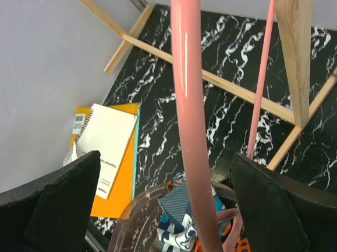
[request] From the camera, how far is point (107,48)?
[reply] 769 mm
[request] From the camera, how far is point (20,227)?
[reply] 68 mm
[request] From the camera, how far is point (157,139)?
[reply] 627 mm
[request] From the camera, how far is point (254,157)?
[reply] 494 mm
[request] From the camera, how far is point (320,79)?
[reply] 468 mm
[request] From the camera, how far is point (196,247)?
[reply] 416 mm
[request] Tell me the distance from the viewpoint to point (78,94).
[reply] 762 mm
